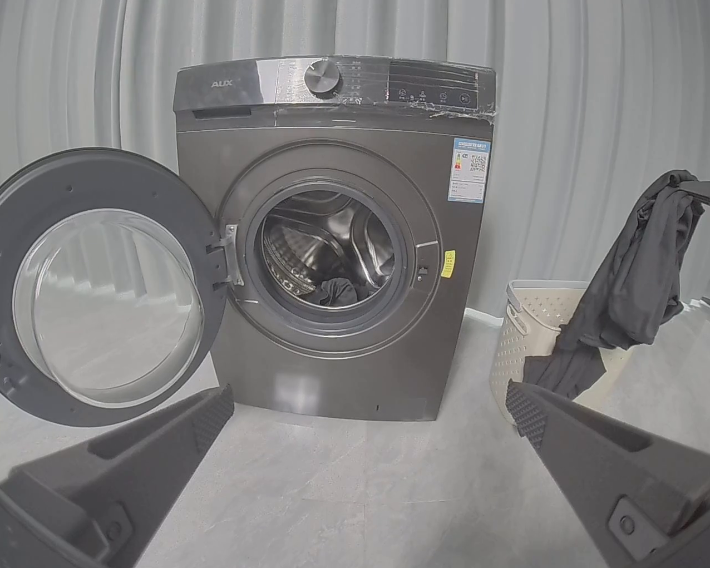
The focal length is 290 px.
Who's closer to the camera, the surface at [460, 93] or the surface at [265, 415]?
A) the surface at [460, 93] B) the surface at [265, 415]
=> A)
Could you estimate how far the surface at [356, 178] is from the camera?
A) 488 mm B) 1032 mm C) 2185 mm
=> A)
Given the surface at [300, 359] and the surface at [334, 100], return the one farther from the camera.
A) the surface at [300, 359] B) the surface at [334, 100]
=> A)
